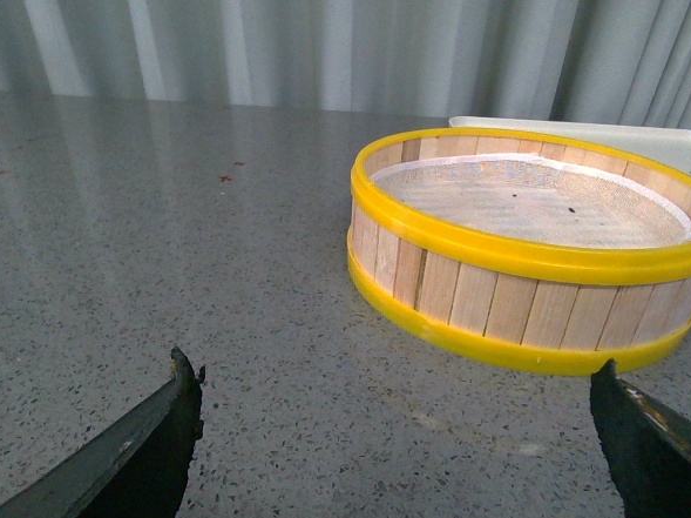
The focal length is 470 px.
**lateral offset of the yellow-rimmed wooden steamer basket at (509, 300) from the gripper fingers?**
2.5 inches right

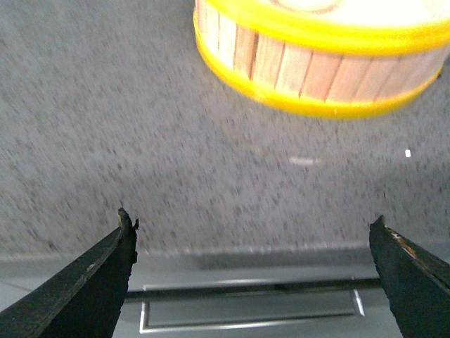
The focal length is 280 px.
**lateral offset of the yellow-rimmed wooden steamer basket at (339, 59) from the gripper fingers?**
2.3 inches right

